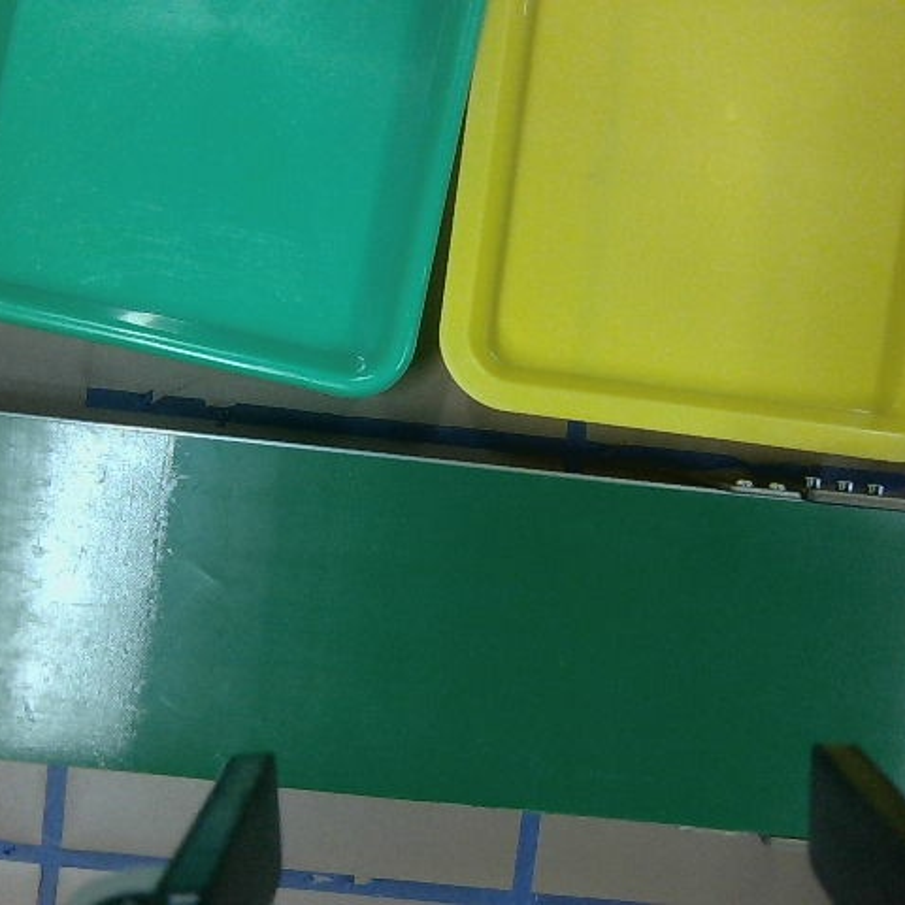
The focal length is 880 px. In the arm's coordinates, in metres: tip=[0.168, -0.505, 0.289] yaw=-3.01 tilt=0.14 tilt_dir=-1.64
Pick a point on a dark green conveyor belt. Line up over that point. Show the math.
Dark green conveyor belt: pixel (127, 598)
Where the gripper would land: (489, 600)
Error right in the image ≈ -0.156 m
Error up in the image ≈ 0.004 m
Image right, in the arm's axes = (cos(yaw), sin(yaw)) = (cos(-3.01), sin(-3.01)) = (-0.991, -0.131)
Image up, in the arm's axes = (-sin(yaw), cos(yaw)) = (0.131, -0.991)
Move = error right · image right + error up · image up = -0.156 · (-0.991, -0.131) + 0.004 · (0.131, -0.991) = (0.155, 0.016) m
Goal = tip + move = (0.168, -0.505) + (0.155, 0.016) = (0.323, -0.489) m
Length of the move = √(0.155² + 0.016²) = 0.156 m
Already lined up (within 0.02 m)? 0.156 ≥ 0.02, so no
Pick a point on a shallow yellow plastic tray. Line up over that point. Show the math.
Shallow yellow plastic tray: pixel (730, 206)
Where the gripper would land: (489, 600)
Error right in the image ≈ 0.128 m
Error up in the image ≈ 0.188 m
Image right, in the arm's axes = (cos(yaw), sin(yaw)) = (cos(-3.01), sin(-3.01)) = (-0.991, -0.131)
Image up, in the arm's axes = (-sin(yaw), cos(yaw)) = (0.131, -0.991)
Move = error right · image right + error up · image up = 0.128 · (-0.991, -0.131) + 0.188 · (0.131, -0.991) = (-0.102, -0.203) m
Goal = tip + move = (0.168, -0.505) + (-0.102, -0.203) = (0.066, -0.708) m
Length of the move = √((-0.102)² + (-0.203)²) = 0.227 m
Already lined up (within 0.02 m)? 0.227 ≥ 0.02, so no
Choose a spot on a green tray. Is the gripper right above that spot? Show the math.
Green tray: pixel (208, 183)
Where the gripper would land: (489, 600)
Error right in the image ≈ -0.133 m
Error up in the image ≈ 0.201 m
Image right, in the arm's axes = (cos(yaw), sin(yaw)) = (cos(-3.01), sin(-3.01)) = (-0.991, -0.131)
Image up, in the arm's axes = (-sin(yaw), cos(yaw)) = (0.131, -0.991)
Move = error right · image right + error up · image up = -0.133 · (-0.991, -0.131) + 0.201 · (0.131, -0.991) = (0.158, -0.182) m
Goal = tip + move = (0.168, -0.505) + (0.158, -0.182) = (0.326, -0.687) m
Length of the move = √(0.158² + (-0.182)²) = 0.241 m
Lined up (within 0.02 m)? 0.241 ≥ 0.02, so no
